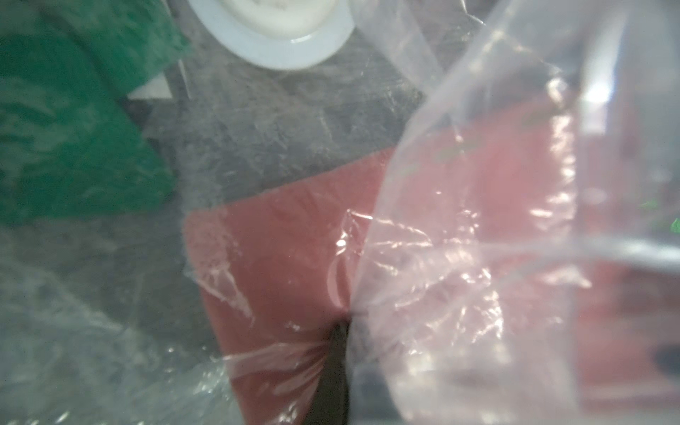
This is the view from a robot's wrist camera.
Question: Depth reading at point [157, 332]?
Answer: ~8.8 cm

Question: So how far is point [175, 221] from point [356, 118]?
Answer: ~8.1 cm

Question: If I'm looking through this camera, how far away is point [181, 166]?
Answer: ~8.6 cm

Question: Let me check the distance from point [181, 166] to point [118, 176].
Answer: ~1.8 cm

